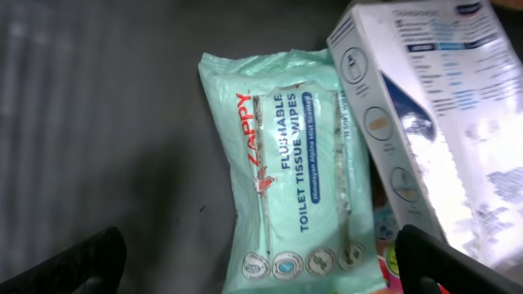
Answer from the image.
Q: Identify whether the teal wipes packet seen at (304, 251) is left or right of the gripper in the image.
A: right
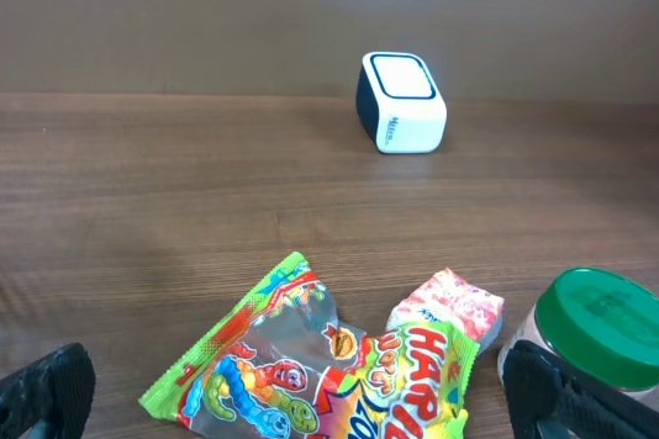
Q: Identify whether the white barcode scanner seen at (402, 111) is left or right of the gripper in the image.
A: right
